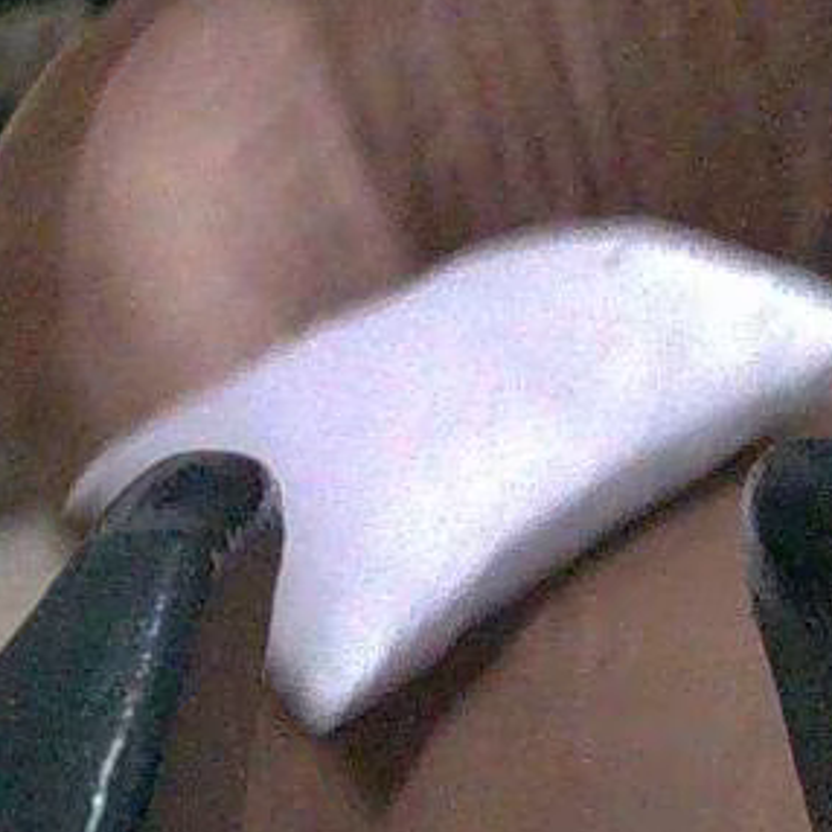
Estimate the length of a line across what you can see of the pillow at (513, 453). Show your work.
Real size ≈ 18.9 cm
Edge pixels: (401, 292), (581, 550)
Size in pixels = √((581 - 401)² + (550 - 292)²) = 315 px
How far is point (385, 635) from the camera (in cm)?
55.0
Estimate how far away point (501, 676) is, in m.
0.63
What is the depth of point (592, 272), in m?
0.72
